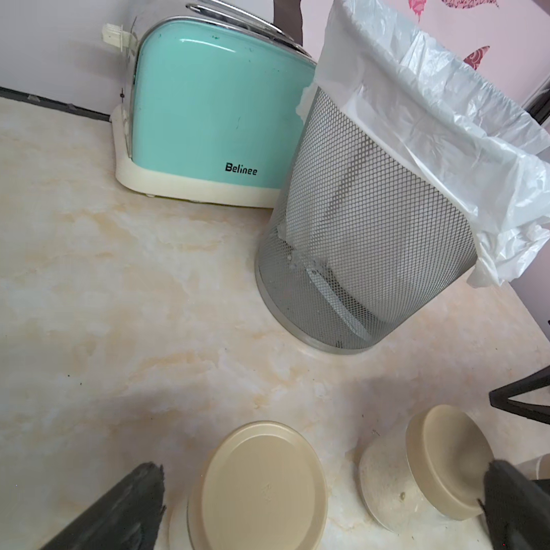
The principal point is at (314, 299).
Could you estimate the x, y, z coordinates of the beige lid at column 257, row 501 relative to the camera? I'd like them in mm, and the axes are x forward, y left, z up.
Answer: (195, 36, -114)
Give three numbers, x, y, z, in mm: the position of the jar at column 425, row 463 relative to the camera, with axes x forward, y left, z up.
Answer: (269, -84, -129)
